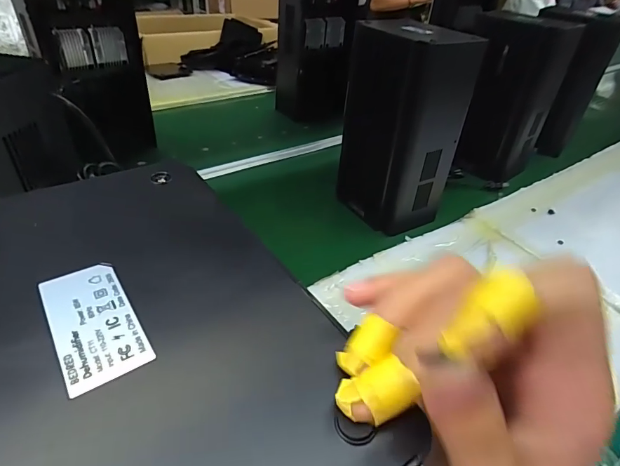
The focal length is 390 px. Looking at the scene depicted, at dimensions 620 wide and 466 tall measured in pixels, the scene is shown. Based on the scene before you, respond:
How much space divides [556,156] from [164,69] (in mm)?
1349

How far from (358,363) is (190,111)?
3.903ft

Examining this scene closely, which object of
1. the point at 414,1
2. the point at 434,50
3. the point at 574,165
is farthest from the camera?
the point at 414,1

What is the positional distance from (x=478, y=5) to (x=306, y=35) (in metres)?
0.787

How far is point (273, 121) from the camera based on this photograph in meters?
1.184

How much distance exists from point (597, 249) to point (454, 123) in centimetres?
65.7

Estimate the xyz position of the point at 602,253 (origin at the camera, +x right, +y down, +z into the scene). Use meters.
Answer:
(0.790, 0.056, 1.065)

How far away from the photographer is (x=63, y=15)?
77.6 centimetres

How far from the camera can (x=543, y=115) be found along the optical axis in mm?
928

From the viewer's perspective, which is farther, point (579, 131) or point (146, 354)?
point (579, 131)

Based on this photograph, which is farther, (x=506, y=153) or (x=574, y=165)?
(x=574, y=165)

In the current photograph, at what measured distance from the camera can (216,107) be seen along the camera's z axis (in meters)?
1.218

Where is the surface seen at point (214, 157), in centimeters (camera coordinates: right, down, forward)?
(-23.8, -18.7, 97.9)

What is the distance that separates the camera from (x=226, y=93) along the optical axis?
1312 mm

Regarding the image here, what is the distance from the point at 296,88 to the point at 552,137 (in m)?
0.751

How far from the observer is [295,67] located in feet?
3.679

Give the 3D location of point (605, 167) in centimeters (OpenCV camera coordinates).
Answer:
(79.4, -17.6, 105.9)

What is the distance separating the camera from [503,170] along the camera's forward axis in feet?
3.129

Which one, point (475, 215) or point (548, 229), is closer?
point (475, 215)

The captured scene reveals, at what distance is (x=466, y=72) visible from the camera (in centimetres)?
62.6

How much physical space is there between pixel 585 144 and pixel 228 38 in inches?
51.92

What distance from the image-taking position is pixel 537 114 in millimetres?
911

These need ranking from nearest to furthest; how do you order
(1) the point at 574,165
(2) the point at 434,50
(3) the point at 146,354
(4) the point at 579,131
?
(3) the point at 146,354 → (2) the point at 434,50 → (1) the point at 574,165 → (4) the point at 579,131
